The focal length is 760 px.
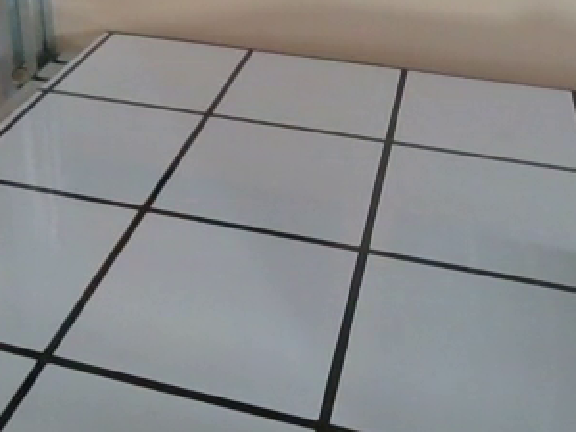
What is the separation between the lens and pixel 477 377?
274 mm

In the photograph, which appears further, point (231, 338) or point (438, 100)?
point (438, 100)

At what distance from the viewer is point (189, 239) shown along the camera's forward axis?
1.074ft

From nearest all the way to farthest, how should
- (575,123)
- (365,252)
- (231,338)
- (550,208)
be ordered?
(231,338), (365,252), (550,208), (575,123)

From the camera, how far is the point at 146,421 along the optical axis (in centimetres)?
24.2

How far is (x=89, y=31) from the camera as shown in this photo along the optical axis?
53.0cm

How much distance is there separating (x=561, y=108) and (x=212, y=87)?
0.202 metres

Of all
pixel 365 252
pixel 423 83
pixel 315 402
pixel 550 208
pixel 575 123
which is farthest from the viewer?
pixel 423 83

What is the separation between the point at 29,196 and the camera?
34.5 cm

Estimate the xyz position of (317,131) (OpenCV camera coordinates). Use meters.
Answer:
(0.015, -0.046, 0.417)

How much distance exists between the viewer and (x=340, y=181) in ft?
1.235

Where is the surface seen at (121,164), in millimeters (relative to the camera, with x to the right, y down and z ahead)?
(-84, -26, 376)

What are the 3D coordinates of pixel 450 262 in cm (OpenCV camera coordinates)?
(6.7, 1.9, 32.9)

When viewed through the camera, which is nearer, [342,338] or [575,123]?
[342,338]

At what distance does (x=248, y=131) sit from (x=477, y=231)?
13.3 cm

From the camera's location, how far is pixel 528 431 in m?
0.255

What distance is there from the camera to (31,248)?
0.313 meters

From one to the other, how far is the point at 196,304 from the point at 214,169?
102mm

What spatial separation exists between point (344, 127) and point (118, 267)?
168 mm

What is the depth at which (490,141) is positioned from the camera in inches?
16.56

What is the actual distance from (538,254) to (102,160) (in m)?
0.207

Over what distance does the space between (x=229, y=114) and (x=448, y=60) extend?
15.3cm
